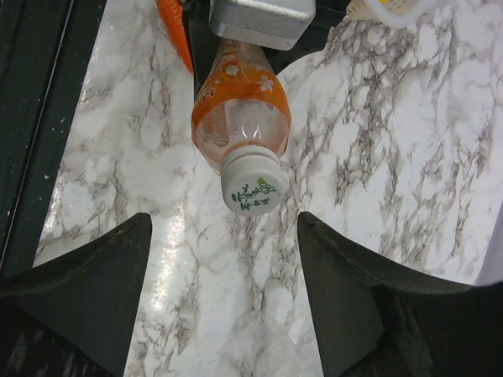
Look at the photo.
What distance is the cap from the robot's fingertips? Answer in cm. Round it.
Answer:
2
How far are you from the bottle seen at (240, 117)? Measure from the fingertips. Answer in cm. Round it.
Answer:
5
